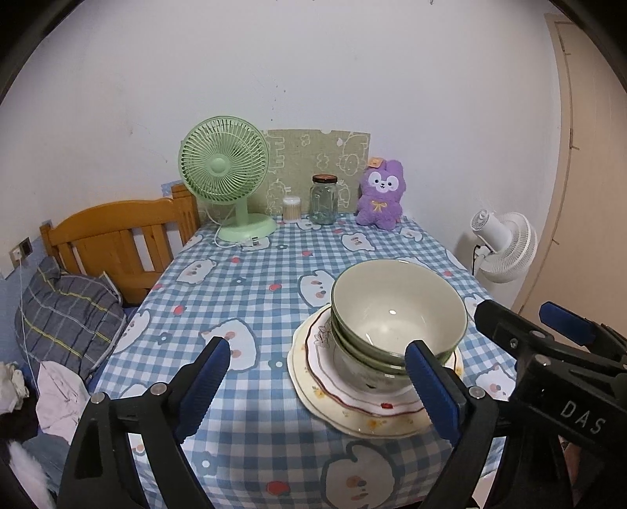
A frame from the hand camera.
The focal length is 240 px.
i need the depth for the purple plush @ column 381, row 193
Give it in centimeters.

65.2 centimeters.

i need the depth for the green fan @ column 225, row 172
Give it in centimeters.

46.7 centimeters.

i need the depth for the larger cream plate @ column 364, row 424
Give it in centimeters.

18.8 centimeters.

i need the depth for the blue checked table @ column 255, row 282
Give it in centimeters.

45.2 centimeters.

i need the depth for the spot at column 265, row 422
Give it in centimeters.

22.4 centimeters.

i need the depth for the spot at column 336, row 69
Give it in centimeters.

52.5 centimeters.

